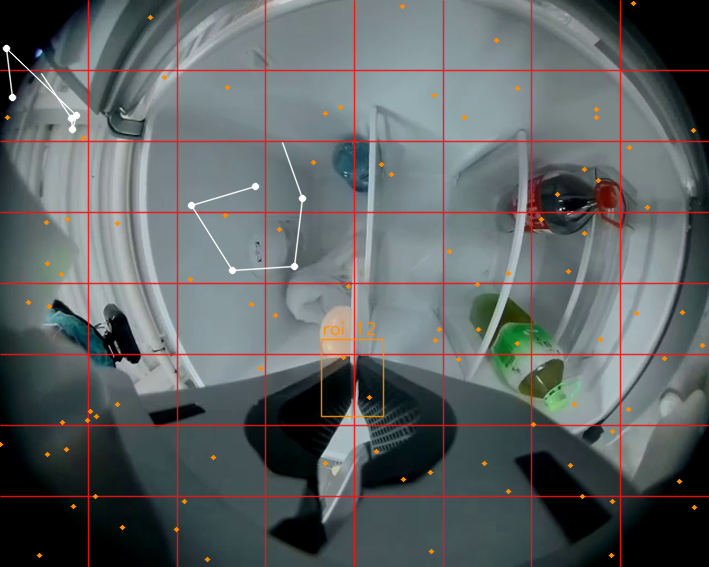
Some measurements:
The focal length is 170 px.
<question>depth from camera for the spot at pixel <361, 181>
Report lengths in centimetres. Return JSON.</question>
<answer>{"estimate_cm": 27}</answer>
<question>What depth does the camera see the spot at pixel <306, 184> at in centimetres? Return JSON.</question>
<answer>{"estimate_cm": 41}</answer>
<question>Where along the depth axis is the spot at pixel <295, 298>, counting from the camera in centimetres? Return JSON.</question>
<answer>{"estimate_cm": 33}</answer>
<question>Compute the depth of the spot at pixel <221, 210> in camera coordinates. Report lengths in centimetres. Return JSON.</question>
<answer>{"estimate_cm": 19}</answer>
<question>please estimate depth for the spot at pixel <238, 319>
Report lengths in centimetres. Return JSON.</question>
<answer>{"estimate_cm": 25}</answer>
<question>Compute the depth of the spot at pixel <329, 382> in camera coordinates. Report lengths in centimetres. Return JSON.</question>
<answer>{"estimate_cm": 8}</answer>
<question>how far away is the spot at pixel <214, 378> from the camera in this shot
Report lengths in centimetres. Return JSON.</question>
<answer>{"estimate_cm": 20}</answer>
